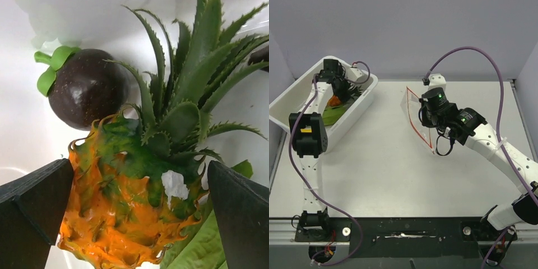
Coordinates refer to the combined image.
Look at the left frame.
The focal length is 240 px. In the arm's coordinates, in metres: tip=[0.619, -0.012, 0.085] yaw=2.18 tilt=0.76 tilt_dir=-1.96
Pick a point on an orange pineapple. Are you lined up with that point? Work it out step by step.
Orange pineapple: pixel (130, 218)
Going straight down, the gripper lands at: (139, 164)
Offset right in the picture: about 0.015 m, ignoring height (the point only appears left of the landing spot because of the viewpoint)
Offset up in the picture: about -0.014 m
Picture right, in the arm's axes = (cos(yaw), sin(yaw)) = (cos(2.18), sin(2.18)) = (-0.572, 0.820)
Picture up, in the arm's axes = (-sin(yaw), cos(yaw)) = (-0.820, -0.572)
Move = offset right * picture right + offset up * picture up = 0.015 * (-0.572, 0.820) + (-0.014) * (-0.820, -0.572) = (0.003, 0.020) m
Goal = tip + move = (0.619, -0.012) + (0.003, 0.020) = (0.622, 0.008) m
Distance to move = sqrt(0.003^2 + 0.020^2) = 0.02022 m
Lined up (within 0.02 m)? 0.02022 >= 0.02, so no
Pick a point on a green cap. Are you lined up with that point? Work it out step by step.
Green cap: pixel (59, 57)
Going straight down, the gripper lands at: (139, 164)
Offset right in the picture: about -0.068 m
Offset up in the picture: about 0.063 m
Picture right, in the arm's axes = (cos(yaw), sin(yaw)) = (cos(2.18), sin(2.18)) = (-0.572, 0.820)
Picture up, in the arm's axes = (-sin(yaw), cos(yaw)) = (-0.820, -0.572)
Move = offset right * picture right + offset up * picture up = -0.068 * (-0.572, 0.820) + 0.063 * (-0.820, -0.572) = (-0.013, -0.092) m
Goal = tip + move = (0.619, -0.012) + (-0.013, -0.092) = (0.606, -0.104) m
Distance to move = sqrt((-0.013)^2 + (-0.092)^2) = 0.093 m
Lined up (within 0.02 m)? 0.093 >= 0.02, so no
